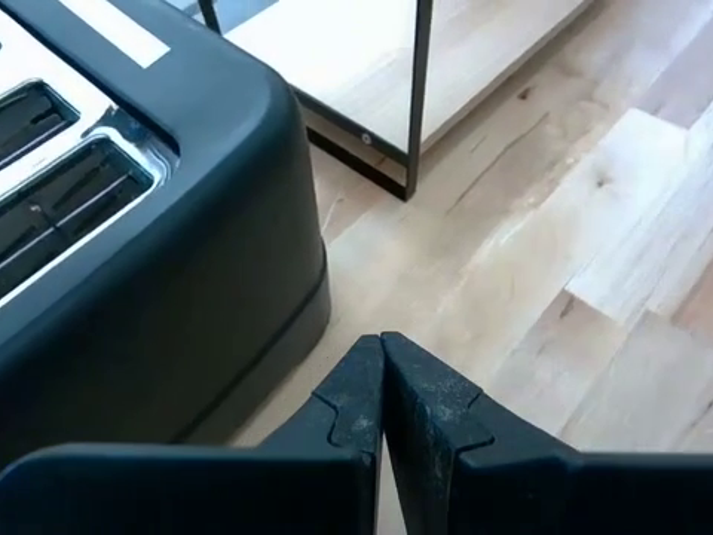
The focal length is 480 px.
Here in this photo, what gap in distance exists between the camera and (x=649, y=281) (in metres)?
0.311

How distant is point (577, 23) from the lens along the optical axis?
0.458m

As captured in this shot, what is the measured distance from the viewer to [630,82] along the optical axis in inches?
16.23

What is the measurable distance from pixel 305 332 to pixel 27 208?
0.474 ft

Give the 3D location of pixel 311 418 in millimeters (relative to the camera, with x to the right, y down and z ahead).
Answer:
(-6, 21, 66)

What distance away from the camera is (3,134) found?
180mm

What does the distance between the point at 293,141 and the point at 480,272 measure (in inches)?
7.44

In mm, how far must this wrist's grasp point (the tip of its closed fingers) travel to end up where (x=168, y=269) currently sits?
73

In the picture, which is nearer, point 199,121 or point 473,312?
point 199,121

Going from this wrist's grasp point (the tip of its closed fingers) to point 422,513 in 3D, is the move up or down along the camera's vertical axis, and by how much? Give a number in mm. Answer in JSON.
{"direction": "down", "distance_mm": 17}

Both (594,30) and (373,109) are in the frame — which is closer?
(373,109)

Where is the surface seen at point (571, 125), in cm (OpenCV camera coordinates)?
(16.8, -11.1, 38.7)

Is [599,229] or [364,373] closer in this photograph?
[364,373]

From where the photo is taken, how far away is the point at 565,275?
0.315 metres

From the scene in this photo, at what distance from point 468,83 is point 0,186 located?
29.6 centimetres

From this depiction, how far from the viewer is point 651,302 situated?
303mm

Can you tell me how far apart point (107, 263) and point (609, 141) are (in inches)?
14.63

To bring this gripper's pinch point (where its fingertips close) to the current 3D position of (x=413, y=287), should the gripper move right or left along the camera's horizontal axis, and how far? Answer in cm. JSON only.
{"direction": "right", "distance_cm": 3.2}

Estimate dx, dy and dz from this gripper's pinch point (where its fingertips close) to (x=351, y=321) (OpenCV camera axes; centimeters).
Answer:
(-0.8, 1.4, 19.3)

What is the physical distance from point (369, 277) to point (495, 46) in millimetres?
204

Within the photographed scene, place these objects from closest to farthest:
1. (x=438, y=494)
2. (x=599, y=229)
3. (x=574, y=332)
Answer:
(x=438, y=494) → (x=574, y=332) → (x=599, y=229)

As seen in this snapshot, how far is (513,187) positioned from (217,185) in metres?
0.261

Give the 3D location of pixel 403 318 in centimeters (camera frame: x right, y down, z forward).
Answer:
(2.9, 3.2, 30.3)

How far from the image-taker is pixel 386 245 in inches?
13.07

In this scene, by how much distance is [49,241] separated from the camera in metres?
0.170

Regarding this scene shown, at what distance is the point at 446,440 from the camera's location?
6.2 cm

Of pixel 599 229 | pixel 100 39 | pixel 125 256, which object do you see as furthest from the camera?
pixel 599 229
